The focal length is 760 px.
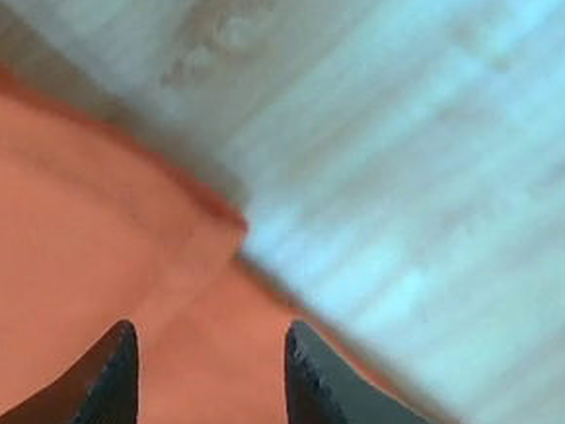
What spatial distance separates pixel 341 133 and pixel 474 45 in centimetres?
3.1

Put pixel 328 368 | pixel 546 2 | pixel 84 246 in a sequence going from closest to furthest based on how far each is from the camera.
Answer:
pixel 328 368
pixel 546 2
pixel 84 246

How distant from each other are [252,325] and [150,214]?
0.04m

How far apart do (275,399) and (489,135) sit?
3.24 inches

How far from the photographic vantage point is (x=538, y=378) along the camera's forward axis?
0.605ft

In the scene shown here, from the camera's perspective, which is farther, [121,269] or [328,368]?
[121,269]

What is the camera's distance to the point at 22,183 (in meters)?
0.16

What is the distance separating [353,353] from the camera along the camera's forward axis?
0.18m

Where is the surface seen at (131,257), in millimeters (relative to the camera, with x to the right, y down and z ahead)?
(-35, 11, 171)

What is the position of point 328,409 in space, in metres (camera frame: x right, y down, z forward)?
(0.006, 0.026, 0.100)

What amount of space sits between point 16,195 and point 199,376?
0.205ft

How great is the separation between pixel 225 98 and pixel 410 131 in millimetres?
39

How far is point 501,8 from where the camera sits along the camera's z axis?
149mm

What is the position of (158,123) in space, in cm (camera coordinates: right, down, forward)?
(-2.6, -1.9, 15.9)

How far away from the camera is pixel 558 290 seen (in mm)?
174

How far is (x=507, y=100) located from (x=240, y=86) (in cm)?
5.4

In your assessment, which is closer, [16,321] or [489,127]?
[489,127]

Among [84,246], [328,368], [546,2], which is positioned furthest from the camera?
[84,246]

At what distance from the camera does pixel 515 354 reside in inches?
7.14

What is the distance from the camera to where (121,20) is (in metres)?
0.15

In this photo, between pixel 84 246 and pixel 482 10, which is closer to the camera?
pixel 482 10

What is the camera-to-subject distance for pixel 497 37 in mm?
151

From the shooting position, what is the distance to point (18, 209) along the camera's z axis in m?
0.17
